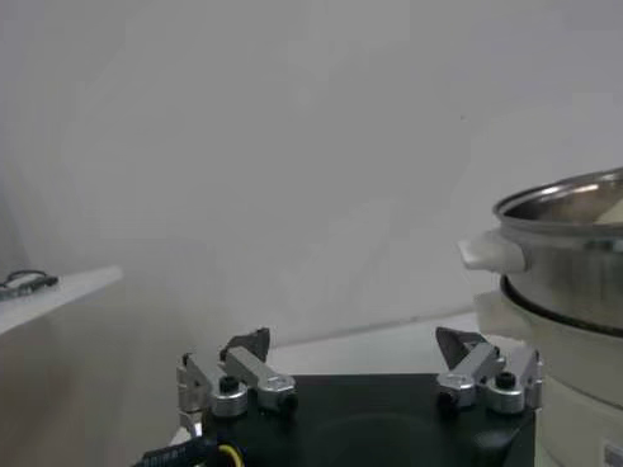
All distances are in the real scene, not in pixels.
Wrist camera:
How much distance lies between pixel 360,80 and pixel 482,47, point to point? Reply in plain English.
roughly 19.5 cm

how far is pixel 548,319 from pixel 470,281 in real life
Reply in plain English.
Just about 42.0 cm.

Is pixel 470,281 more in the foreground than pixel 548,319?
No

Depth estimate for pixel 360,80, please. Reply in plain English.
About 66.3 cm.

